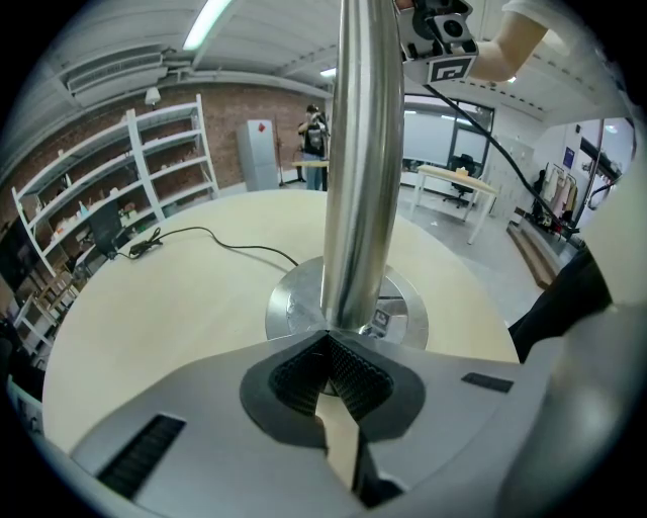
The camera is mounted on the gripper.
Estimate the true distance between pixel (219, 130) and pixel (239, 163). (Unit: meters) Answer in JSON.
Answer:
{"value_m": 0.77}
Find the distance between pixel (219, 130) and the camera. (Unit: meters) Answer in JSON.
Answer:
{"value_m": 1.99}
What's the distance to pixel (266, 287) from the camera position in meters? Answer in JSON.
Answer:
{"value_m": 0.18}
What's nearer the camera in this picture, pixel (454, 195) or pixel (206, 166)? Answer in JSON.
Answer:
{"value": "pixel (206, 166)"}
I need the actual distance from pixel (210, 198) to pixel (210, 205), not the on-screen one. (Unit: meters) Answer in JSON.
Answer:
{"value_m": 2.79}
